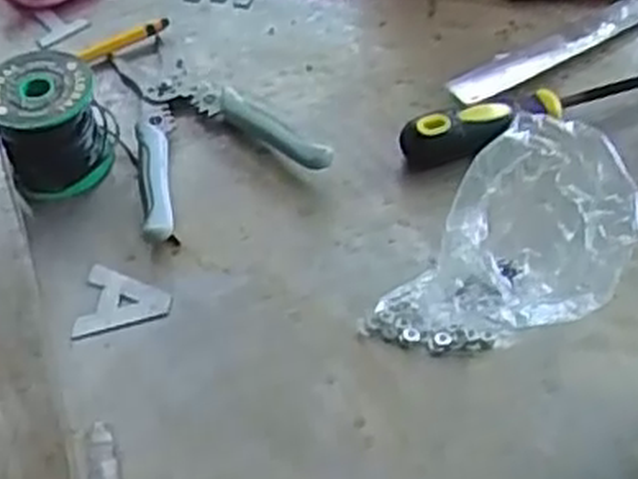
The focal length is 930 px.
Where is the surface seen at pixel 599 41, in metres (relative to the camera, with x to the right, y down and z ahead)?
(0.205, -0.144, 0.693)

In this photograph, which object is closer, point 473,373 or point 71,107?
point 473,373

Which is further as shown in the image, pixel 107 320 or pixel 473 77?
pixel 473 77

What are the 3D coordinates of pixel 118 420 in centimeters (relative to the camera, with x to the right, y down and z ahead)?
(-10.8, 9.8, 49.8)

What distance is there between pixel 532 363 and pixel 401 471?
97mm

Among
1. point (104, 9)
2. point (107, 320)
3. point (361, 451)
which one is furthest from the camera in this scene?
point (104, 9)

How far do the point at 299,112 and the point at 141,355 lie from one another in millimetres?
221

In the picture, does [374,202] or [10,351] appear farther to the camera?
[374,202]

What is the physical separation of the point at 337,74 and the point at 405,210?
0.451 ft

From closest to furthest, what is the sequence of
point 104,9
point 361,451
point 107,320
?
point 361,451 → point 107,320 → point 104,9

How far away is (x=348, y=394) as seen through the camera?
0.508 m

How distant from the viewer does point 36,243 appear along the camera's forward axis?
584 mm

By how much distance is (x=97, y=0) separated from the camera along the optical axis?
2.438 ft

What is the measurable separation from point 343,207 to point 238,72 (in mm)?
162

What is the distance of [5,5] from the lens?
0.733 metres

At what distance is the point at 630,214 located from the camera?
1.402ft

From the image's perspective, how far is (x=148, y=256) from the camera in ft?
1.903

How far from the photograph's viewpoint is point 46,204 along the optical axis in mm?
605

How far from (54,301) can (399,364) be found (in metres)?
0.206

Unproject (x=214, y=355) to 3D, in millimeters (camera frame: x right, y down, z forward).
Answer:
(-60, 66, 526)

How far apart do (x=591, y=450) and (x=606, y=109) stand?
0.853 feet

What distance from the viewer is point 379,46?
0.697m

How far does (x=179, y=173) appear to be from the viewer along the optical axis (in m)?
0.615
